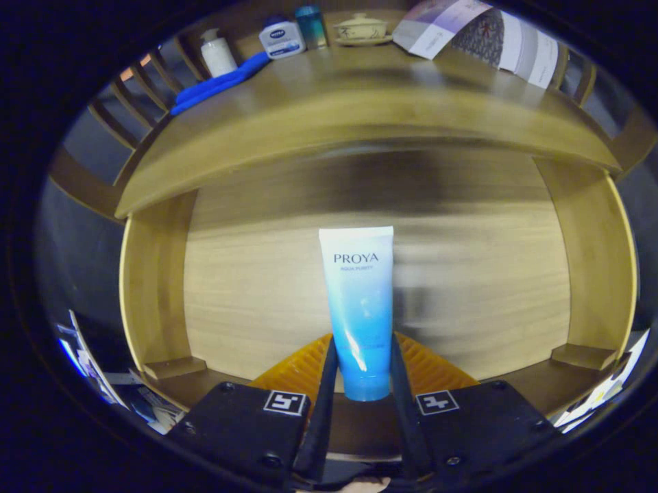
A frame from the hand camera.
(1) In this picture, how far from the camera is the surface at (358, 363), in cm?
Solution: 10.8 centimeters
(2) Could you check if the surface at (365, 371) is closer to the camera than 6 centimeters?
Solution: No
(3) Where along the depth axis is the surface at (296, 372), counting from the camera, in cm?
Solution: 8.9 centimeters
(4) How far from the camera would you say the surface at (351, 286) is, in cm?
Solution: 10.7 centimeters
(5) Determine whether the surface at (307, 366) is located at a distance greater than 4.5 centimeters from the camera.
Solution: Yes
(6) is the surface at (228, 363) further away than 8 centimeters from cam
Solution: Yes
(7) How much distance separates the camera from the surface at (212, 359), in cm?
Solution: 18.9 centimeters
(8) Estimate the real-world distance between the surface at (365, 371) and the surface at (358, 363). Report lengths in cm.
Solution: 0.8 centimeters
